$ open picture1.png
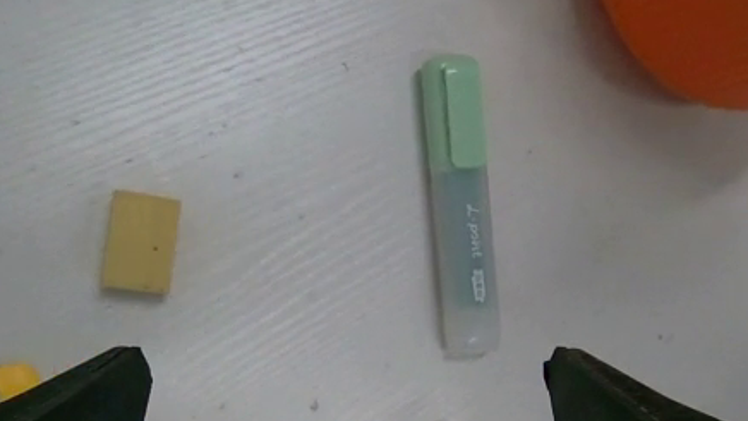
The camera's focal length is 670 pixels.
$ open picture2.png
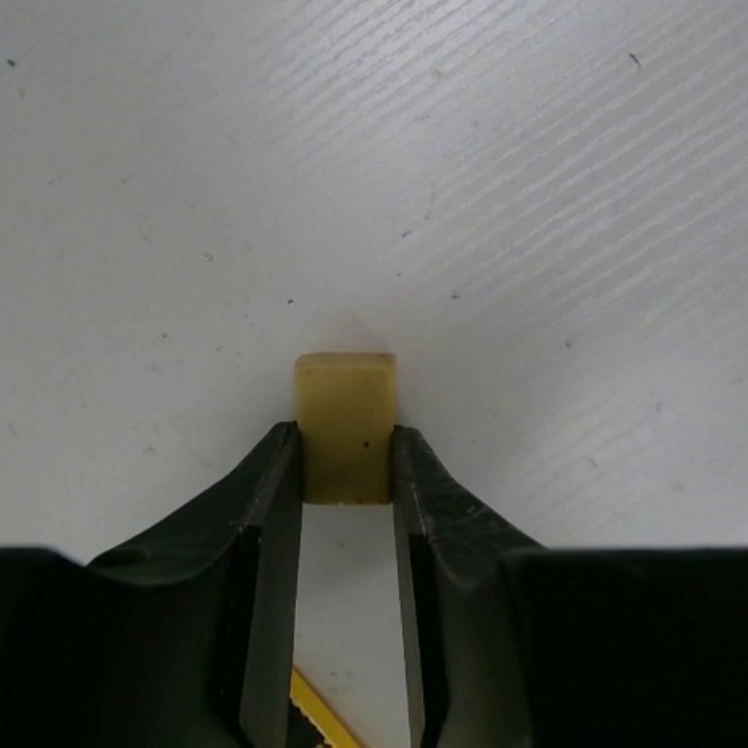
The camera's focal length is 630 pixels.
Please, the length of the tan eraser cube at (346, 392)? 0.034 metres
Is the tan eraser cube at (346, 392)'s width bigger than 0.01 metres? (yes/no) yes
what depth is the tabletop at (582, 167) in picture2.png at 0.134 metres
